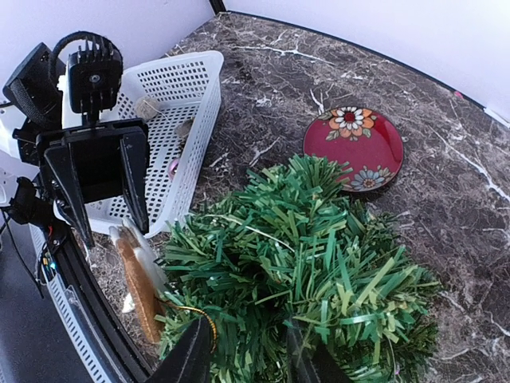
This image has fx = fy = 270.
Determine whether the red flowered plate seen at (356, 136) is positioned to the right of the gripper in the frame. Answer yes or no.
Yes

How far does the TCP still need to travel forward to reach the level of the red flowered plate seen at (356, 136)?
34.4 cm

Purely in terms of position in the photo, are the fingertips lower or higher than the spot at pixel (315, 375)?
Higher

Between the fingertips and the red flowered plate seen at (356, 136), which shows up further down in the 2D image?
The fingertips

